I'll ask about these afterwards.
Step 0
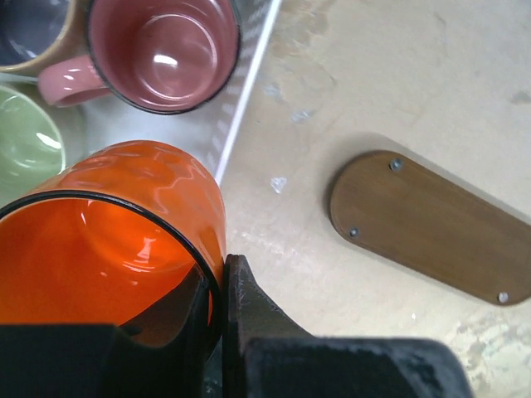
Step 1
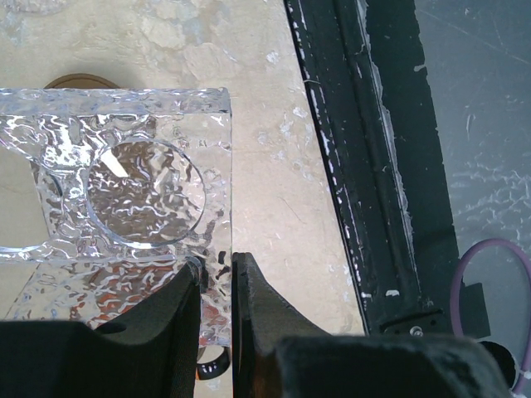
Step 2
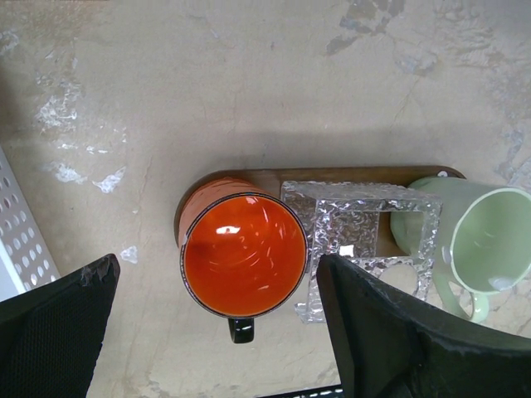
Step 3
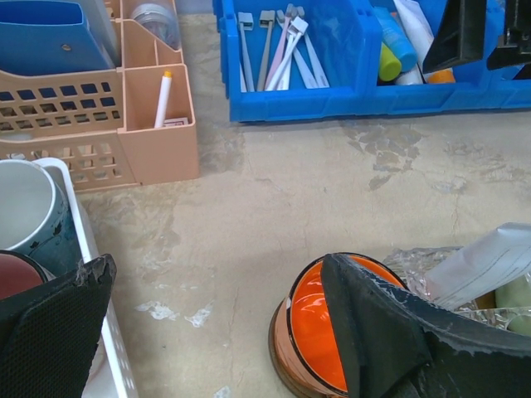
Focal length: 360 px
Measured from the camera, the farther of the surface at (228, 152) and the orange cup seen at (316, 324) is the surface at (228, 152).
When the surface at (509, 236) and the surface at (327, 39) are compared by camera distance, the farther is the surface at (327, 39).
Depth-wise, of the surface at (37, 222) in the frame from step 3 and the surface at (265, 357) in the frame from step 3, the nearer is the surface at (37, 222) in the frame from step 3.
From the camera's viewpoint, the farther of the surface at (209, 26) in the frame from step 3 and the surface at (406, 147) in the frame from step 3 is the surface at (209, 26) in the frame from step 3.
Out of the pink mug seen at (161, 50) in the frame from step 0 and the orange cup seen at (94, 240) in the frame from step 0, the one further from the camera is the pink mug.
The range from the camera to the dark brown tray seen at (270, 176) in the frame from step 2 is 32.0 cm.
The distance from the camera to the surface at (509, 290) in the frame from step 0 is 43.9 cm.
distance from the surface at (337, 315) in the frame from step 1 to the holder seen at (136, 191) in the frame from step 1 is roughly 33.7 cm
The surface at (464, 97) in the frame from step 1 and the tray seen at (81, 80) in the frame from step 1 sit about 36.0 cm from each other.
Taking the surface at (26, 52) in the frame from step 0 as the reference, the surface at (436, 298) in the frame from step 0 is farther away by 17.8 cm.
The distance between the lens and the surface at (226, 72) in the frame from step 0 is 21.5 cm.
